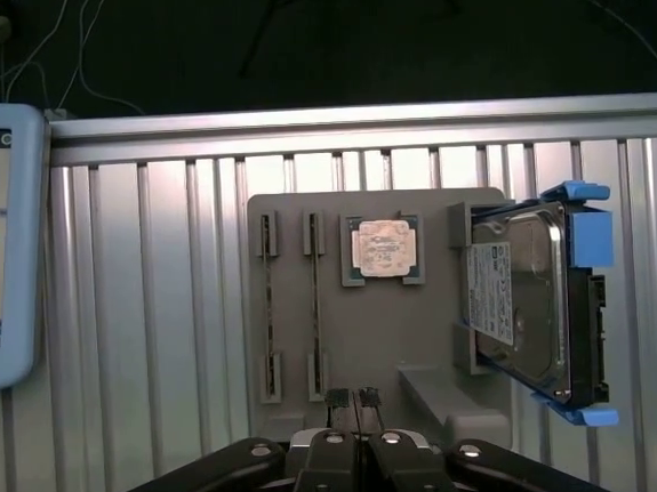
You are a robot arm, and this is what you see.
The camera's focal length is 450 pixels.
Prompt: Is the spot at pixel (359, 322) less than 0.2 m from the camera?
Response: nope

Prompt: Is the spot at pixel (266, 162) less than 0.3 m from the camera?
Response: nope

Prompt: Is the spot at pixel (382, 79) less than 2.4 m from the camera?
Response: yep

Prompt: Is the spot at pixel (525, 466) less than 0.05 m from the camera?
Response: nope

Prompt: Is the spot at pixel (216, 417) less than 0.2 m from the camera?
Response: nope

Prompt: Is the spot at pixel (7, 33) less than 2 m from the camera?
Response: yep

